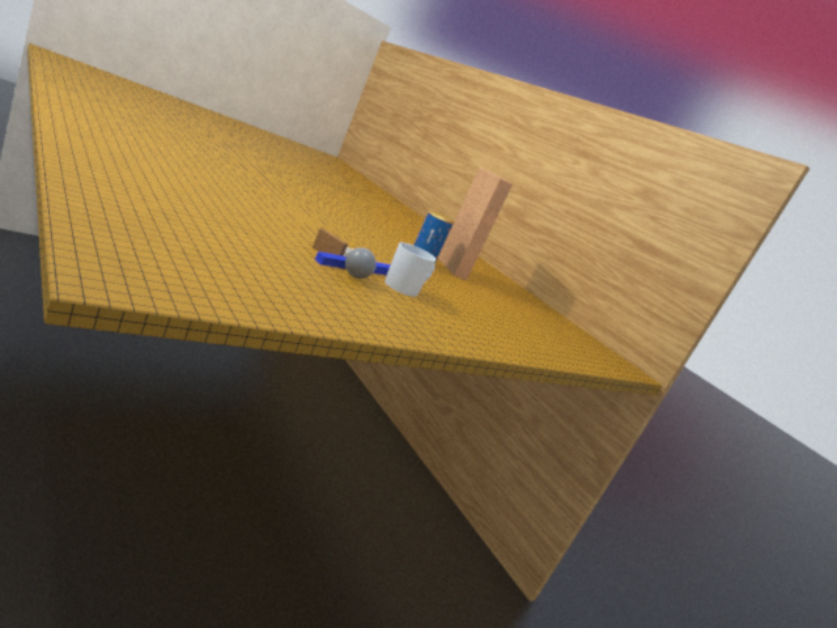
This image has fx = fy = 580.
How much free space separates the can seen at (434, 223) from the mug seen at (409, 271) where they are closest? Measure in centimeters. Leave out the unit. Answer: 21
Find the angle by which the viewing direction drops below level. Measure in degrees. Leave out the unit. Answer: 17
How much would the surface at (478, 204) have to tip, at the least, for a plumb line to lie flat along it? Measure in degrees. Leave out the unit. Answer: 0
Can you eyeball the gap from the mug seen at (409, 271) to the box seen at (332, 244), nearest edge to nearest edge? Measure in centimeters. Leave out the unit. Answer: 9
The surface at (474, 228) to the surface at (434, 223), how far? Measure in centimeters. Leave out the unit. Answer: 11
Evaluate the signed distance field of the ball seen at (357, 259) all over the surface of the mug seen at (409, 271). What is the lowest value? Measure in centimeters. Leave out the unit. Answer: 4
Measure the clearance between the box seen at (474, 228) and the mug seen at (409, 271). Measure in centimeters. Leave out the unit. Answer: 26
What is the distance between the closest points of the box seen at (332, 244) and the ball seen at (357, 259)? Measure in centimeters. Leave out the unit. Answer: 3
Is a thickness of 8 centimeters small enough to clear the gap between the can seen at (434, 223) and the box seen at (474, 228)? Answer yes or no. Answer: No
